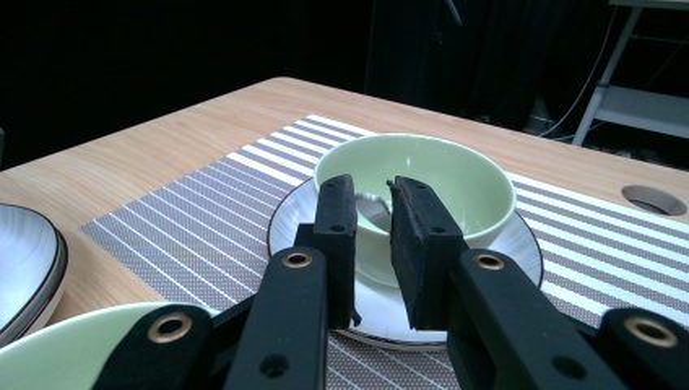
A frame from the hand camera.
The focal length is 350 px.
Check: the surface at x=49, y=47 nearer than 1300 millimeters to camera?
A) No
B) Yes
B)
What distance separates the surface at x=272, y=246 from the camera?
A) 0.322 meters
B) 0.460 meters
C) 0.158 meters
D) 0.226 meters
D)
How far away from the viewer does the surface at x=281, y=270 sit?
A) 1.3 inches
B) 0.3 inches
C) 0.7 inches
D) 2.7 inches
D)
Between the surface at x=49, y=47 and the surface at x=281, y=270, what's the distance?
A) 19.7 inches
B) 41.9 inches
B)
